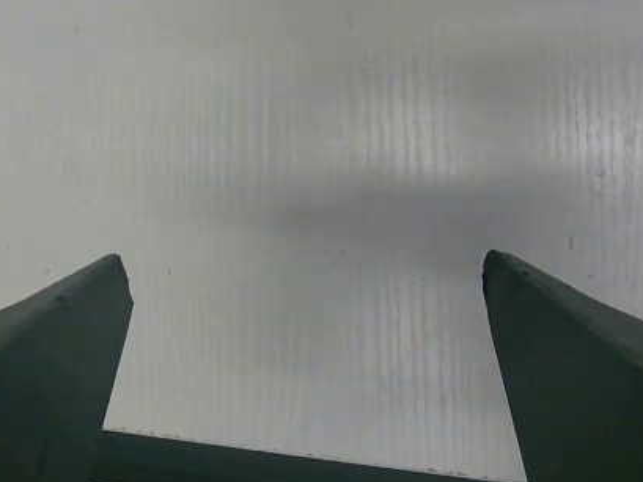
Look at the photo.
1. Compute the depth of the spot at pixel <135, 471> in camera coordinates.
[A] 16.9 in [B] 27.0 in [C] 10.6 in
[C] 10.6 in
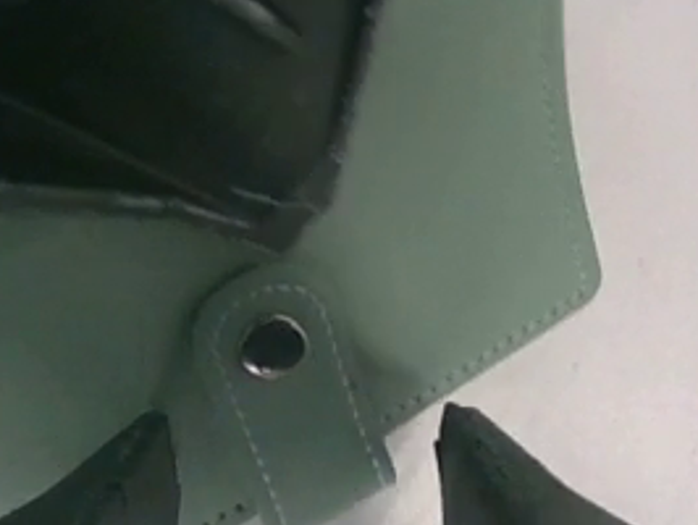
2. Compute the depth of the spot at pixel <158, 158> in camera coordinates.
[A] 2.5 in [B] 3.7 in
[B] 3.7 in
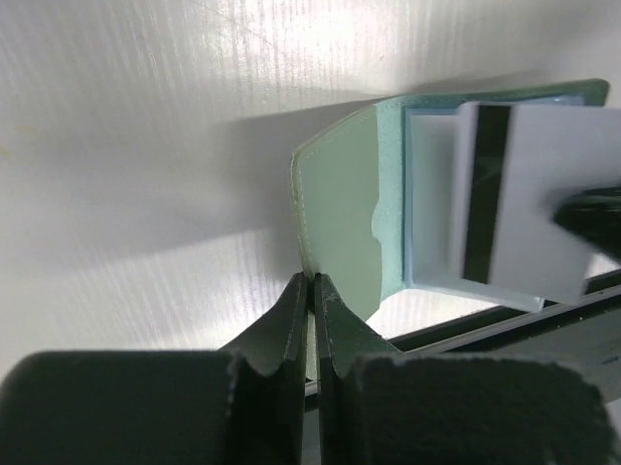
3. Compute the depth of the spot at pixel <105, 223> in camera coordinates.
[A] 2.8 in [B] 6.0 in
[B] 6.0 in
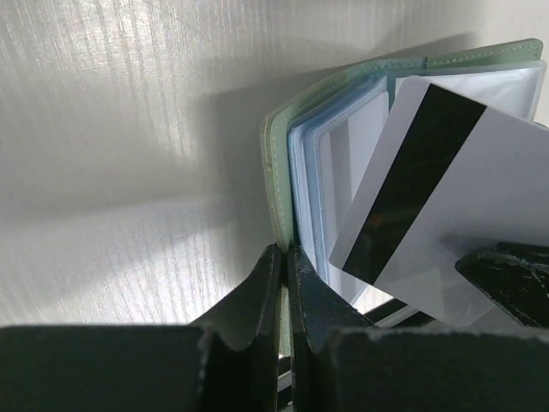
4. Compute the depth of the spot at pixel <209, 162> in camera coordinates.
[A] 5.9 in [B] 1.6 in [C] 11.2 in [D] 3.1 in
[A] 5.9 in
